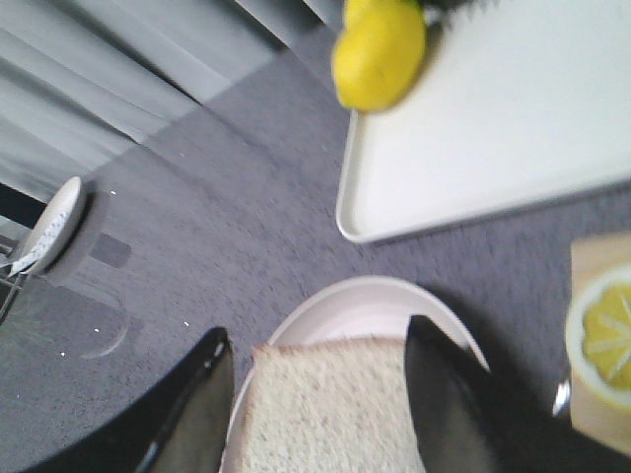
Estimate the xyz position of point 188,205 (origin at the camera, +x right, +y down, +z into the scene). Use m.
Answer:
(-0.153, -0.024, 0.604)

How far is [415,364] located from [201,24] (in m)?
0.61

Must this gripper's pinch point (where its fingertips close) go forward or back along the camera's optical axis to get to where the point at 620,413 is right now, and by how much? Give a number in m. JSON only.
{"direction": "forward", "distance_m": 0.071}

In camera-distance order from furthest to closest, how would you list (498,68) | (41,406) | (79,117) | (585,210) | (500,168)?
(79,117) → (41,406) → (498,68) → (500,168) → (585,210)

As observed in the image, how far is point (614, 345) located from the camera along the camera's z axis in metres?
0.20

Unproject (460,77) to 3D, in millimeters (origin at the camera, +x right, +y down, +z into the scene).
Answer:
(111, -111, 366)

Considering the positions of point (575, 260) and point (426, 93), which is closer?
point (575, 260)

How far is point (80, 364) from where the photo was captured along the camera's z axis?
0.59m

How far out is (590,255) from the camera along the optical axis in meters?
0.22

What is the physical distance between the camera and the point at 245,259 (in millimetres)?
449

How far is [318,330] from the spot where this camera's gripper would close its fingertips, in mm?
209

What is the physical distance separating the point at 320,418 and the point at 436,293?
97 millimetres

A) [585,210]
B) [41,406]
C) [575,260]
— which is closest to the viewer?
[575,260]

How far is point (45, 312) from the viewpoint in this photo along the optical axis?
78.5cm

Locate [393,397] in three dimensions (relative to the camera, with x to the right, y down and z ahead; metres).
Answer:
(0.040, 0.085, 0.239)

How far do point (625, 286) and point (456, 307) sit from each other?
3.33 inches

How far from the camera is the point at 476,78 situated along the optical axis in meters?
0.35

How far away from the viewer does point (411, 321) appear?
0.11m

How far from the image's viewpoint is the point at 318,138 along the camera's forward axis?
1.534 feet

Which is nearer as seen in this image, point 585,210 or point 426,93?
point 585,210

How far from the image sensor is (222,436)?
98 mm

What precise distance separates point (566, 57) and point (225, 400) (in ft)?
1.01

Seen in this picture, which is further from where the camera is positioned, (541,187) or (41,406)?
(41,406)

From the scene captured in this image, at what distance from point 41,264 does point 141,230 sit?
0.36 meters

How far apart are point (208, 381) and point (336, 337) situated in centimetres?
23.1

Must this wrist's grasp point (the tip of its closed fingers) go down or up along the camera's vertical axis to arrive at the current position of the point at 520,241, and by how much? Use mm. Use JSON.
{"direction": "up", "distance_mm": 23}

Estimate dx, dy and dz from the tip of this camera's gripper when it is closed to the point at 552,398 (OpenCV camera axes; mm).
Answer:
(102, 44, 98)
